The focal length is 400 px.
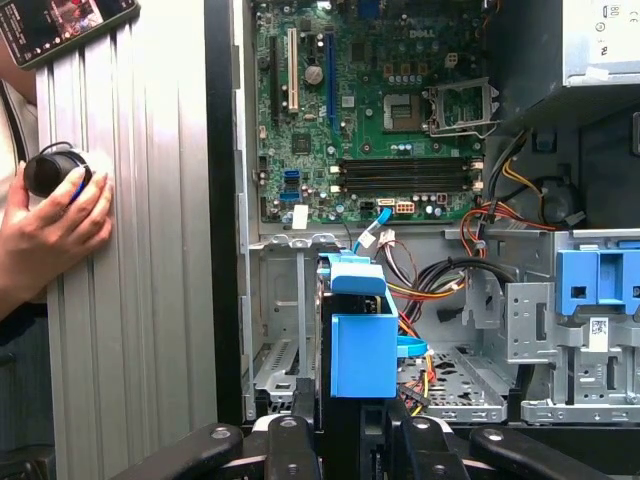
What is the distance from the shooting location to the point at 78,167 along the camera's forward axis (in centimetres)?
43.3

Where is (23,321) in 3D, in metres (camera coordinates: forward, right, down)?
(0.507, -0.384, 0.099)

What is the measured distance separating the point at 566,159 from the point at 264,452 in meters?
0.46

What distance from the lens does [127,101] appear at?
462mm

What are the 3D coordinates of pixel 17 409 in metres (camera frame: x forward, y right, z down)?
(1.483, -1.146, 0.623)

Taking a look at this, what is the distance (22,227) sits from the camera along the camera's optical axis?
1.332 feet

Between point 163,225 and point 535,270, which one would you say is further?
point 163,225

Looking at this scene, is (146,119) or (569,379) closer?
(569,379)

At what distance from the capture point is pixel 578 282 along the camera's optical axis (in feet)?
0.90

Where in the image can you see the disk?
(359, 335)

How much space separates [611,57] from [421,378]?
0.884 ft

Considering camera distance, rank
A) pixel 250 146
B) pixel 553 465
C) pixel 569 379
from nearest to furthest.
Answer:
pixel 553 465
pixel 569 379
pixel 250 146

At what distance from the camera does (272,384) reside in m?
0.32

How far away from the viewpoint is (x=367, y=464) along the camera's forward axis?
0.12 metres

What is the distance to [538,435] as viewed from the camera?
0.28m

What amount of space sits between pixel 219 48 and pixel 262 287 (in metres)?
0.26

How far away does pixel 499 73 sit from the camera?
39.3 cm

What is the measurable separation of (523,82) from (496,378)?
268mm
